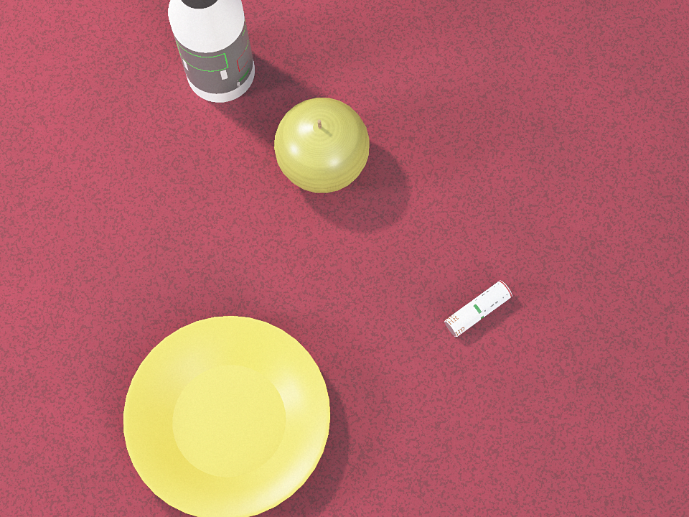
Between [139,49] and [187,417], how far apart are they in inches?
11.53

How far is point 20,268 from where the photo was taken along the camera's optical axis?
996 mm

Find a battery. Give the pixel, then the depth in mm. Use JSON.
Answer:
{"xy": [478, 308], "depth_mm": 961}

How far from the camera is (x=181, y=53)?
3.224 ft

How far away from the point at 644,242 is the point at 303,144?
0.257m

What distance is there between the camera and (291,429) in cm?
94.5

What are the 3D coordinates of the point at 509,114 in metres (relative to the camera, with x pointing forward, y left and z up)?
(1.024, -0.123, 0.108)

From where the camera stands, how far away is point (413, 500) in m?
0.933

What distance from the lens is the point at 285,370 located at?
0.954 m

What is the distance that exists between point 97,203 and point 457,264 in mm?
269

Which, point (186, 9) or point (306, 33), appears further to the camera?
point (306, 33)

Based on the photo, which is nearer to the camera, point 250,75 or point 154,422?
point 154,422

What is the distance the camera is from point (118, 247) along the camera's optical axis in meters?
0.999

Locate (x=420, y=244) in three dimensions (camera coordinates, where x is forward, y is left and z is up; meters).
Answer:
(0.993, -0.055, 0.010)

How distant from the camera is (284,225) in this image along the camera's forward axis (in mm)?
1001

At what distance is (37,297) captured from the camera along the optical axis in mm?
988

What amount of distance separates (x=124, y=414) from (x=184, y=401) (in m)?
0.043
